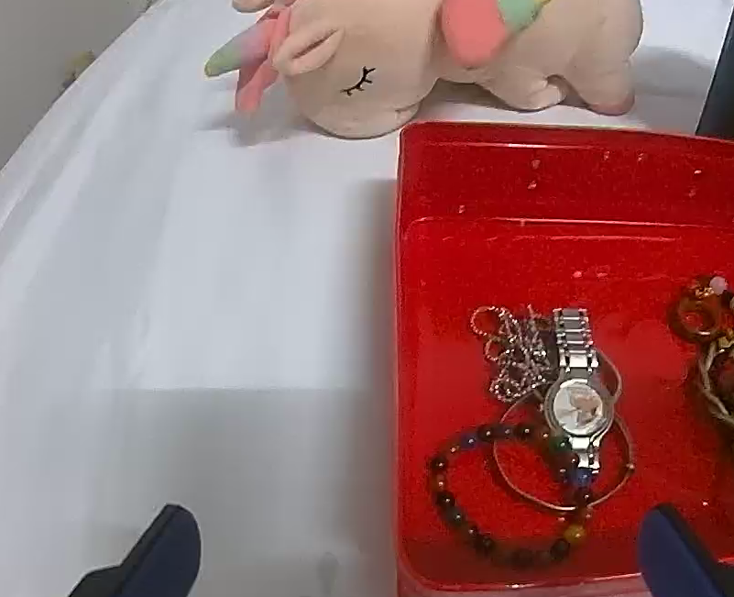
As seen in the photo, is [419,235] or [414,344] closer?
[414,344]

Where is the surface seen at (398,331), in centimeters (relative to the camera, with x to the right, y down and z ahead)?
(1.1, 1.1, 19.1)

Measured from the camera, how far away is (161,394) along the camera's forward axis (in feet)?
0.86

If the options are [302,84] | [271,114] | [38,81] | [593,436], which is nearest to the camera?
[593,436]

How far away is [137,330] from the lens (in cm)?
29.2

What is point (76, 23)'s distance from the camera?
1295 millimetres

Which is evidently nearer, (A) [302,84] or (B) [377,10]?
(B) [377,10]

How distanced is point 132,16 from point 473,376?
184.6 cm

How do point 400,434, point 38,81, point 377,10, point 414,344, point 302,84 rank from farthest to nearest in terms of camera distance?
point 38,81 > point 302,84 > point 377,10 > point 414,344 > point 400,434

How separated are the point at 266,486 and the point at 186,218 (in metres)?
0.20

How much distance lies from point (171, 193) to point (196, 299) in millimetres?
111

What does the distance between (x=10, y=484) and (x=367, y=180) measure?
0.28 meters

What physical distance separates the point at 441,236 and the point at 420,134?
64mm

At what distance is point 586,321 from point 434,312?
7.6 centimetres

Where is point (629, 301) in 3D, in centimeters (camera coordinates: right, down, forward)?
(14.0, -0.1, 27.9)

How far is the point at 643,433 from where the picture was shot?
0.23 metres

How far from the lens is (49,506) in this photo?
0.23 m

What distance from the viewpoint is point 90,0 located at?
133.3 centimetres

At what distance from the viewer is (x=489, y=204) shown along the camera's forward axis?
32.0 cm

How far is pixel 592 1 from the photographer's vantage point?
0.34 metres

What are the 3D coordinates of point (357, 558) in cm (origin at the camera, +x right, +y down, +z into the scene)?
(-0.5, 9.9, 20.1)

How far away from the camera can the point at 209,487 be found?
0.745 ft

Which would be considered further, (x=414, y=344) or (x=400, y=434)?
(x=414, y=344)
